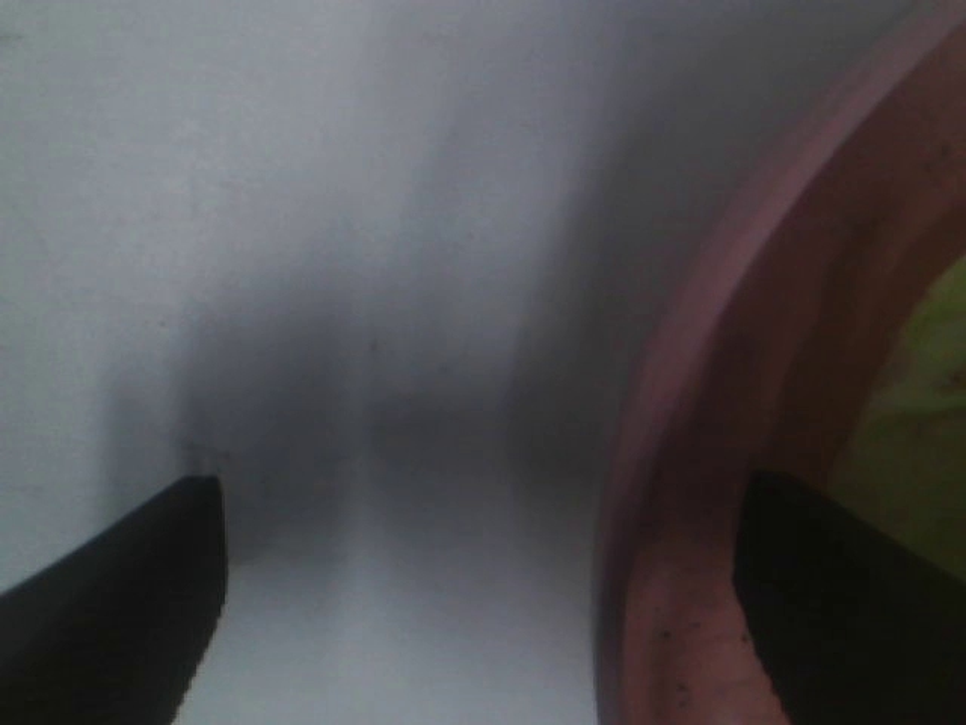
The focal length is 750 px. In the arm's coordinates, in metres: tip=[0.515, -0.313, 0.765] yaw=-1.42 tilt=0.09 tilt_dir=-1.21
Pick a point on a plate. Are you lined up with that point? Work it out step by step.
Plate: at (679, 500)
Where the gripper would land: (477, 494)
Error right in the image ≈ 0.031 m
Error up in the image ≈ 0.005 m
Image right, in the arm's axes = (cos(yaw), sin(yaw)) = (cos(-1.42), sin(-1.42)) = (0.150, -0.989)
Image up, in the arm's axes = (-sin(yaw), cos(yaw)) = (0.989, 0.150)
Move = error right × image right + error up × image up = 0.031 × (0.150, -0.989) + 0.005 × (0.989, 0.150) = (0.010, -0.030) m
New position = tip + move = (0.515, -0.313) + (0.010, -0.030) = (0.525, -0.343) m
Length of the move = √(0.010² + (-0.030)²) = 0.032 m
Lined up (within 0.02 m)? 0.032 ≥ 0.02, so no
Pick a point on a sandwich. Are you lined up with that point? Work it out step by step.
Sandwich: at (938, 376)
Where the gripper would land: (477, 494)
Error right in the image ≈ 0.066 m
Error up in the image ≈ 0.027 m
Image right, in the arm's axes = (cos(yaw), sin(yaw)) = (cos(-1.42), sin(-1.42)) = (0.150, -0.989)
Image up, in the arm's axes = (-sin(yaw), cos(yaw)) = (0.989, 0.150)
Move = error right × image right + error up × image up = 0.066 × (0.150, -0.989) + 0.027 × (0.989, 0.150) = (0.037, -0.061) m
New position = tip + move = (0.515, -0.313) + (0.037, -0.061) = (0.552, -0.374) m
Length of the move = √(0.037² + (-0.061)²) = 0.071 m
Lined up (within 0.02 m)? 0.071 ≥ 0.02, so no
